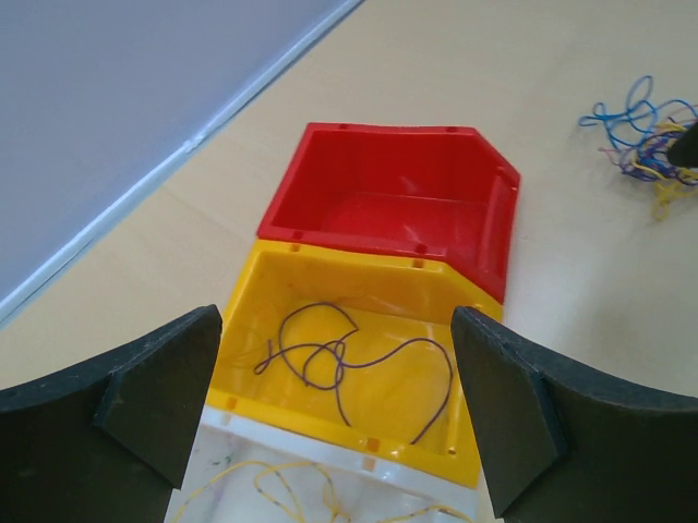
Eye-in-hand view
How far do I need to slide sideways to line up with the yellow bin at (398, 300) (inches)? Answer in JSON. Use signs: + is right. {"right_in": 1.6}
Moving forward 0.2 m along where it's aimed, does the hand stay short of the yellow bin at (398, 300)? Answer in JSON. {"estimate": false}
